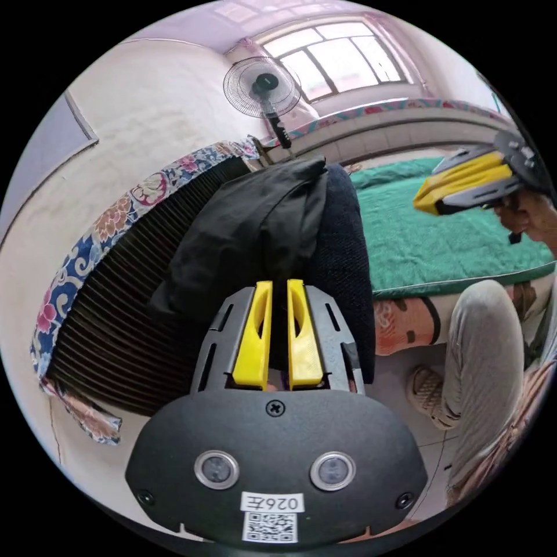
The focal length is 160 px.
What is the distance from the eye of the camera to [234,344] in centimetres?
7.4

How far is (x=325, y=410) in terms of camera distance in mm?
44

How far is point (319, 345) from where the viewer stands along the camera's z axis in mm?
76

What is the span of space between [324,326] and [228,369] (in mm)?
53

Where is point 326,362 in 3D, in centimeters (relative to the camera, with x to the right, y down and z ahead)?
(2.0, 3.5, 6.7)

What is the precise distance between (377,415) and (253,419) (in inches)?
1.70

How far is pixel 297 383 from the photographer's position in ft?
0.203

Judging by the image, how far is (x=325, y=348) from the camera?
7.3 cm

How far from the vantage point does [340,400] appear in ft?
0.153

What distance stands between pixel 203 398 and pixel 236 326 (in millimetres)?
42

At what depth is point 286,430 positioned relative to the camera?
3.9 cm

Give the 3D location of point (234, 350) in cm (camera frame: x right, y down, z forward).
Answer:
(-2.2, 3.1, 7.2)

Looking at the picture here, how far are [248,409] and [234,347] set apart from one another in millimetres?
32

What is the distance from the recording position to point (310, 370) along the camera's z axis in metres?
0.065

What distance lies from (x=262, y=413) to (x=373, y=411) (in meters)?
0.039

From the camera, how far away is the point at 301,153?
1476 mm

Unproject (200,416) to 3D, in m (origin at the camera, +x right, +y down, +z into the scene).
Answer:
(-0.028, 0.045, 0.041)

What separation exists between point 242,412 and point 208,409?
12mm
